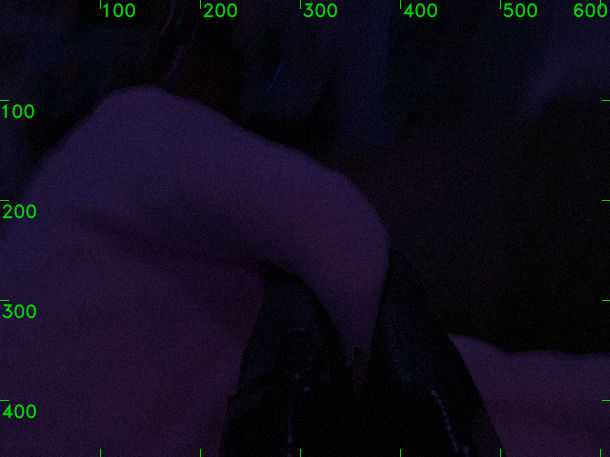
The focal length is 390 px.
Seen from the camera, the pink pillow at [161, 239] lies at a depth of 11 cm.
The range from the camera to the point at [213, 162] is 9 cm.
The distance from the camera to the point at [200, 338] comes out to 11 cm.
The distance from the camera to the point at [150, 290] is 11 cm.
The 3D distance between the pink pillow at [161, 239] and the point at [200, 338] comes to 3 cm.
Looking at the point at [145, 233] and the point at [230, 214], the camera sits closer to the point at [230, 214].
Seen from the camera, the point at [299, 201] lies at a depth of 7 cm.
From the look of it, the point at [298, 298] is 7 cm from the camera.
